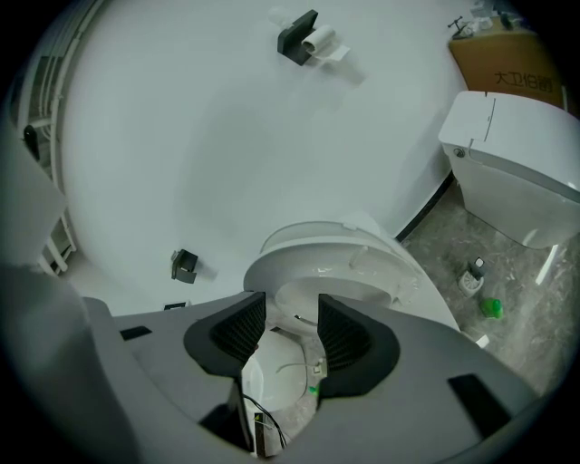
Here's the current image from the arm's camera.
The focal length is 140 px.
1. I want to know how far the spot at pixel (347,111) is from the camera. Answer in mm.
378 millimetres
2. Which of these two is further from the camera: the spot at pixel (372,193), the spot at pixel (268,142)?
The spot at pixel (372,193)
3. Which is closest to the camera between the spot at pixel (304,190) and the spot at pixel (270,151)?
The spot at pixel (270,151)
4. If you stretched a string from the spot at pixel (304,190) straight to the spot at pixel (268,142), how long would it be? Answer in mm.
225 millimetres
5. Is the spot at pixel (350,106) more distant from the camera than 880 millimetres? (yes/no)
No
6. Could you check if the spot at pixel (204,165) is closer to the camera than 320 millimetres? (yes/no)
No
